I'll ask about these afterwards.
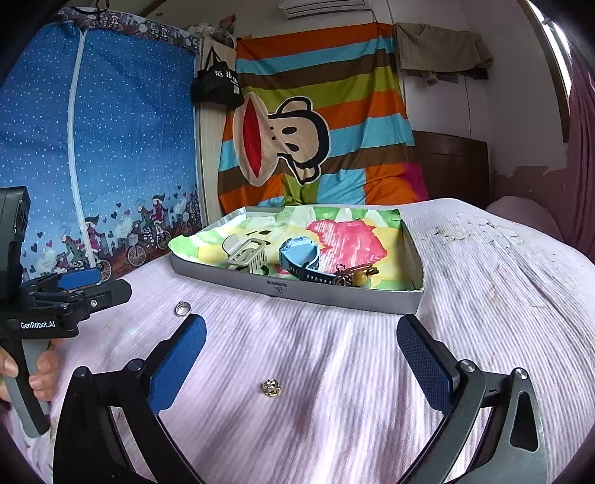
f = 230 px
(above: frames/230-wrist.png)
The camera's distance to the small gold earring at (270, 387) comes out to 15.9 centimetres.
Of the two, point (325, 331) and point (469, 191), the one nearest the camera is point (325, 331).
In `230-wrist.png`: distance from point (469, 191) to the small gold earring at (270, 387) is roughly 175.0 centimetres
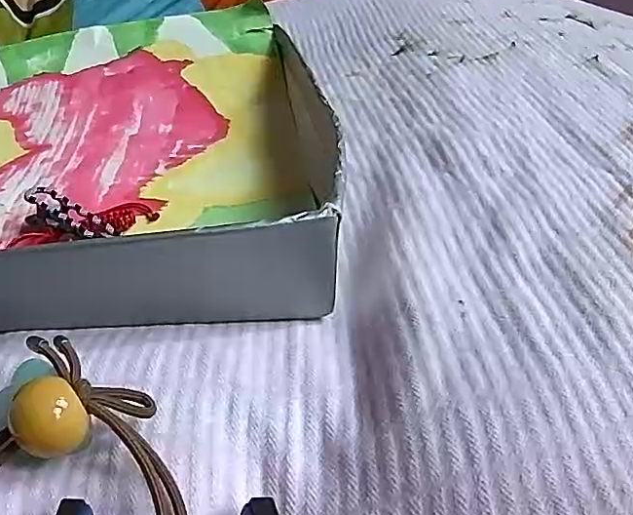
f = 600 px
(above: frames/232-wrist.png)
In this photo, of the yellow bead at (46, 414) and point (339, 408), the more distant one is point (339, 408).
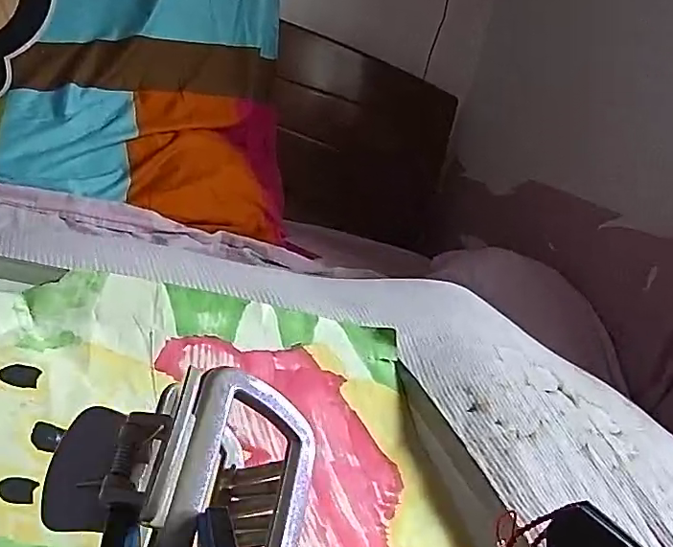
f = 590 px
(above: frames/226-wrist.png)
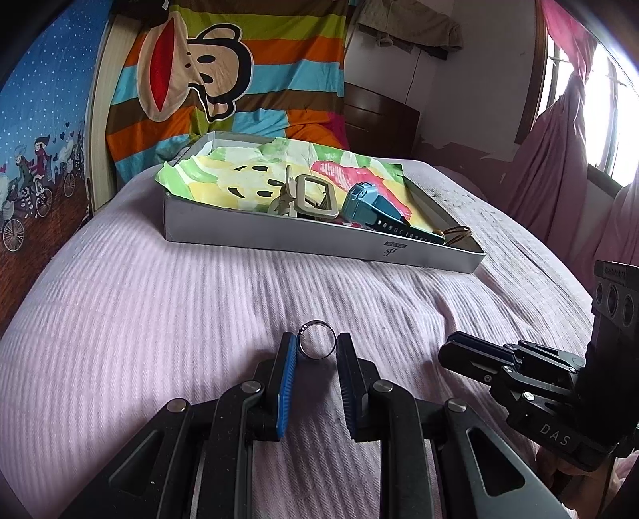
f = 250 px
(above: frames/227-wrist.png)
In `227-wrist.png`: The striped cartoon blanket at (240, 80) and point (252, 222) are 134.7 centimetres apart.
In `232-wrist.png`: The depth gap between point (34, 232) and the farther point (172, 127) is 8.4 centimetres.
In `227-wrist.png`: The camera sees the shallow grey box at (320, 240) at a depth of 17.9 centimetres.
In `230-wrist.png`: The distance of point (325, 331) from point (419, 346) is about 13.6 centimetres.
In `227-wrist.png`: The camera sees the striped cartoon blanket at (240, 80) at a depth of 95.1 centimetres.
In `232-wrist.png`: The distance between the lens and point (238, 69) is 32.4 centimetres.
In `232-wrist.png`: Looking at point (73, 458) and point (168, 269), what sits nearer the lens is point (73, 458).
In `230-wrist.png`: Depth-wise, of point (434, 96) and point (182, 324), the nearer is point (182, 324).
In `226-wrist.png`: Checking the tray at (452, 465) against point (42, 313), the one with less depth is point (42, 313).
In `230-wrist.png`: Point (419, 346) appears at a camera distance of 8.0 centimetres.
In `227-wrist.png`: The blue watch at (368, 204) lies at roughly 22.1 centimetres from the camera.
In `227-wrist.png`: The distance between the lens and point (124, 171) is 83.6 centimetres.
